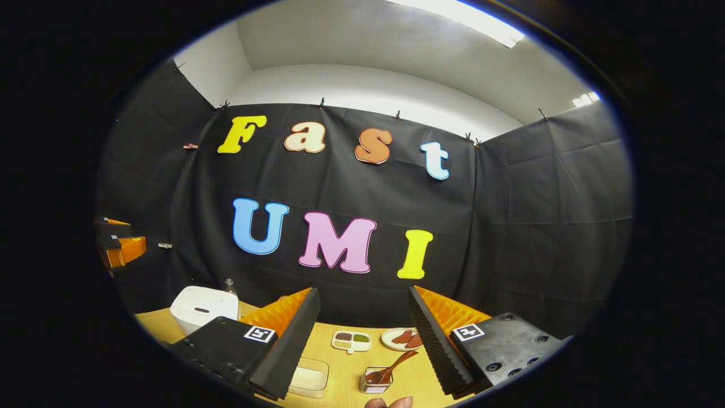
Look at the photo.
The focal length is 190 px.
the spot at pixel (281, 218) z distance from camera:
34 inches
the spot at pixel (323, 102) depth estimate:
43 inches
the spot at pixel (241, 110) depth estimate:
34 inches
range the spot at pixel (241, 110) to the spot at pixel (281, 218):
37 inches
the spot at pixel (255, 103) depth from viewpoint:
36 inches
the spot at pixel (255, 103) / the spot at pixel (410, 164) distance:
47 inches
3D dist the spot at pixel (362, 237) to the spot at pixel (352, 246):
3 inches
